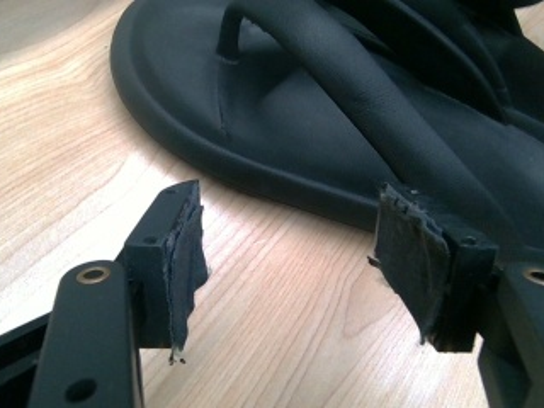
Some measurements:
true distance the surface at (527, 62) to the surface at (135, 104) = 27.8 centimetres.
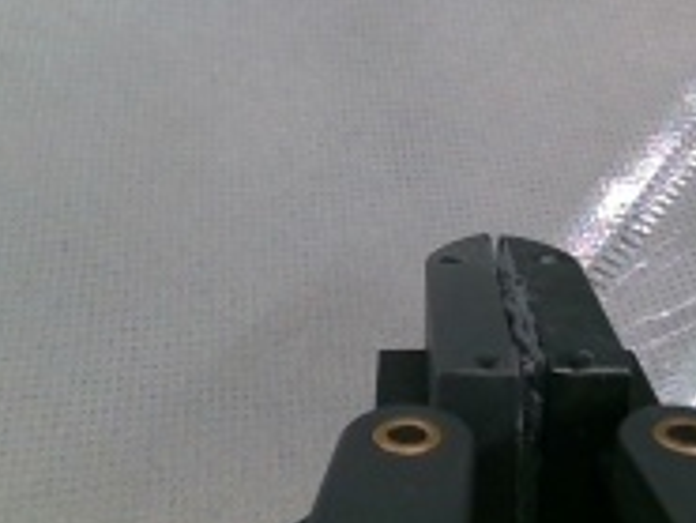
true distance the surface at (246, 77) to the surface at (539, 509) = 13.7 centimetres.
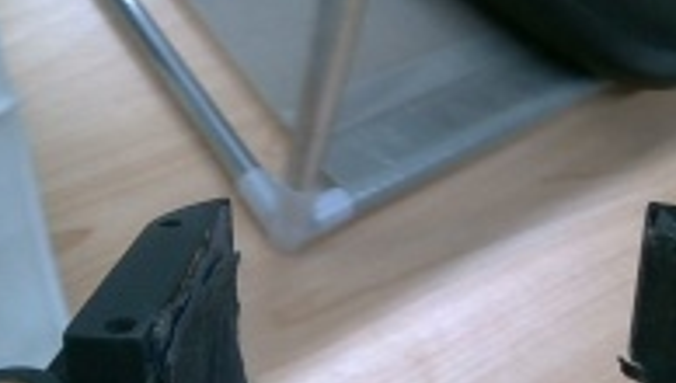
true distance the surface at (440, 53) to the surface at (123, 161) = 12.7 centimetres.
